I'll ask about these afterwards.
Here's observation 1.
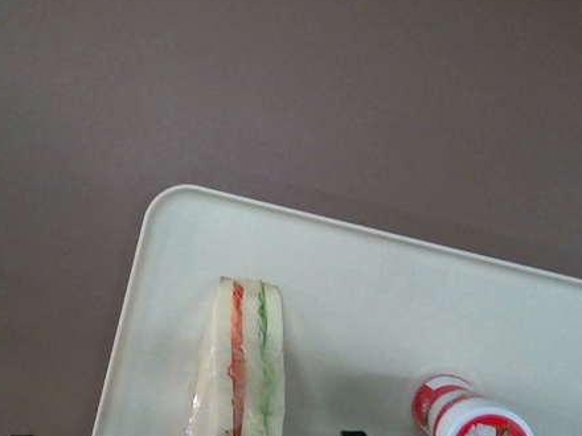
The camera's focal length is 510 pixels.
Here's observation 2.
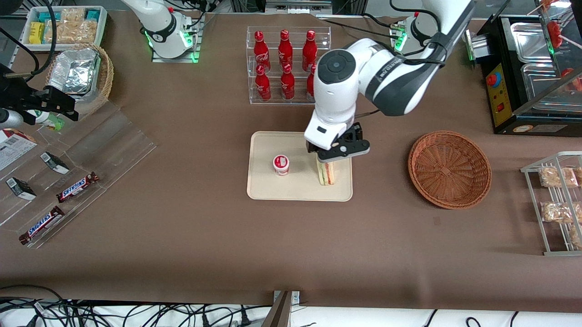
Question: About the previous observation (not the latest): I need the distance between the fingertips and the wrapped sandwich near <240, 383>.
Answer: 16.8 cm.

